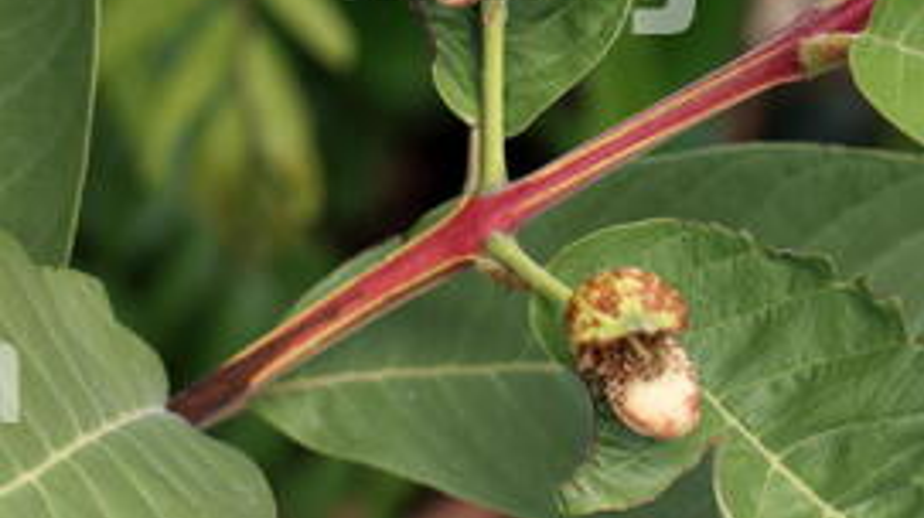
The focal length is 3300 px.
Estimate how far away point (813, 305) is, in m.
0.36
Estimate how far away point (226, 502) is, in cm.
36.3
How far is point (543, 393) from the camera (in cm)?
41.4
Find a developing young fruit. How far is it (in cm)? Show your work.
Position in the image: (635, 349)
Opposite edges: (601, 274), (673, 437)
Size in pixels = √((673 − 601)² + (437 − 274)²) = 178 px
True size ≈ 1.9 cm
Depth = focal length × true size ÷ size in pixels = 3300 × 1.9 ÷ 178 = 35.2 cm
